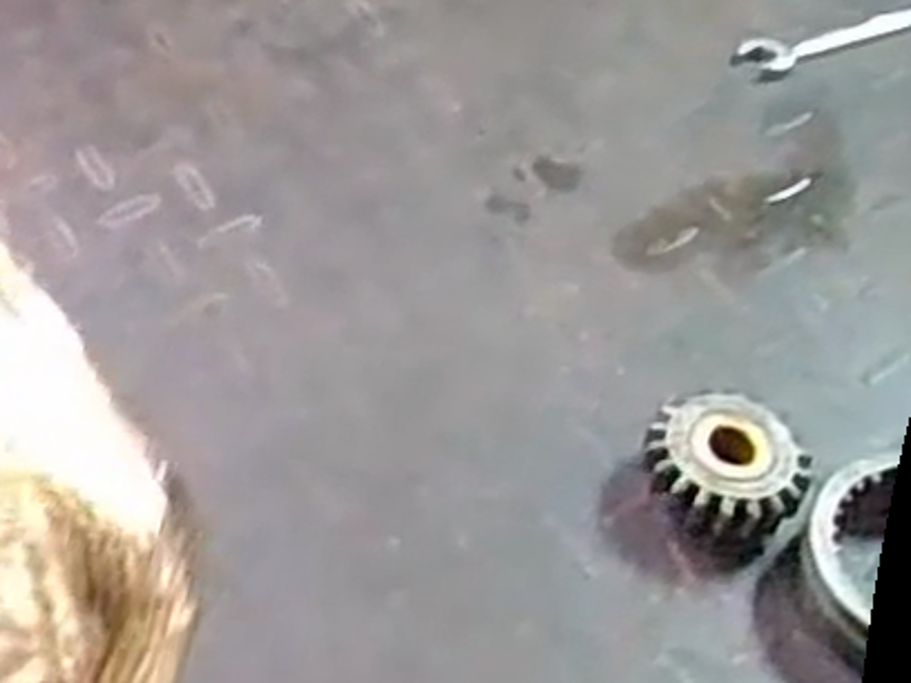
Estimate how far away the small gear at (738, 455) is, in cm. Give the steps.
Opposite edges: (645, 463), (811, 463)
Physical span: about 5.1 cm
Span in pixels = 811 - 645 = 166 px
Focal length: about 1620 px
Distance from the camera = focal length * physical span / span in pixels = 1620 * 5.1 / 166 = 49.8 cm
